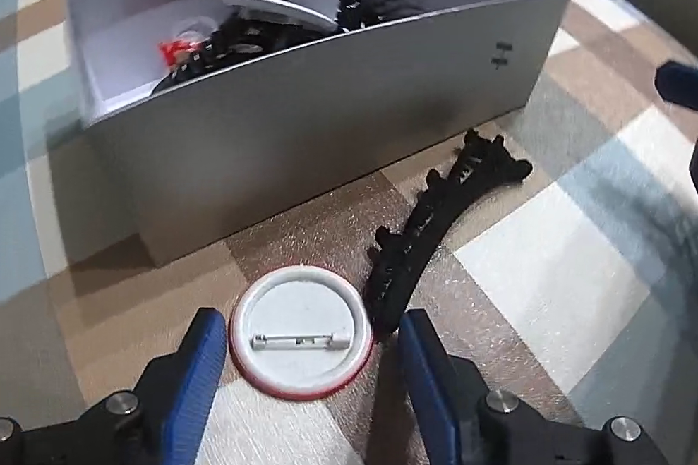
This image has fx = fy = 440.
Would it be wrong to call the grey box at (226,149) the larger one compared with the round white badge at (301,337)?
No.
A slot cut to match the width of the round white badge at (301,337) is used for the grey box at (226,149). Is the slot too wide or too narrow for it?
Too narrow.
